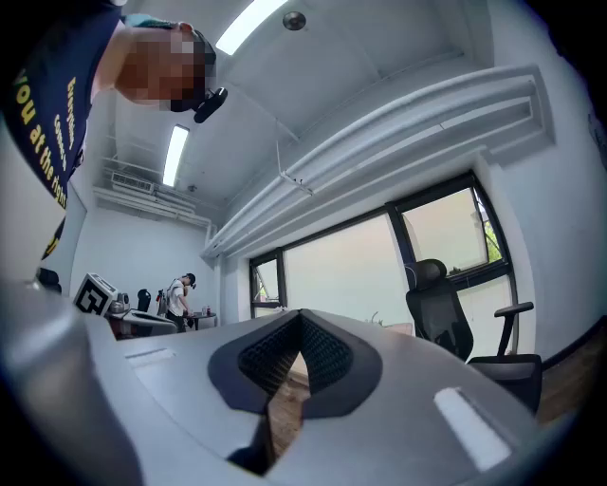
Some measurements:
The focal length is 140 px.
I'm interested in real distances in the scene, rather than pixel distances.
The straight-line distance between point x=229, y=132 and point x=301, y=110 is one hundred ten centimetres.
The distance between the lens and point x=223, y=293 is two hundred eighty centimetres.
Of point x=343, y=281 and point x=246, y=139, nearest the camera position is point x=343, y=281.
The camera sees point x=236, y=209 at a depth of two hundred eighty centimetres.
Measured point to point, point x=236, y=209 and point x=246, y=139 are one hundred forty-one centimetres apart.
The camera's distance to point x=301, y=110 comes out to one hundred fifty-two centimetres.
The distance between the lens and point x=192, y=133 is one hundred fifty-four centimetres.
